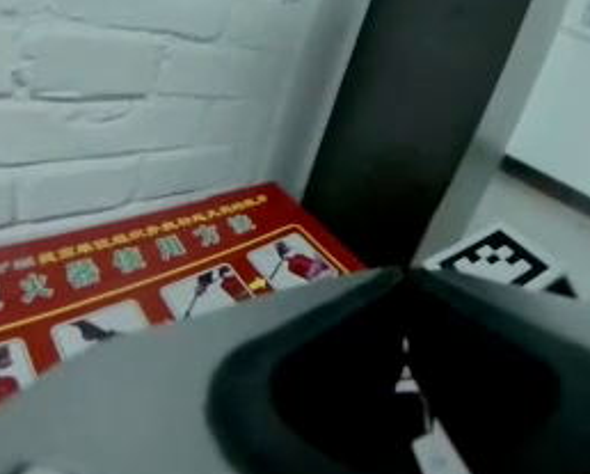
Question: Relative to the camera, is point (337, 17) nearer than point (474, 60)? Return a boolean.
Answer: False

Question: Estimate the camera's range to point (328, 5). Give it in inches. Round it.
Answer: 14

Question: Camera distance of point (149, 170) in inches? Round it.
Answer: 15

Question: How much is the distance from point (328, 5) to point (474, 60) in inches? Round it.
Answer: 8

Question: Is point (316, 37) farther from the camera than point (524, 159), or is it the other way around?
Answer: point (524, 159)

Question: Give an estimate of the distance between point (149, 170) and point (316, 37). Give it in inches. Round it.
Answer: 10

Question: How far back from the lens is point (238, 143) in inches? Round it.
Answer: 17

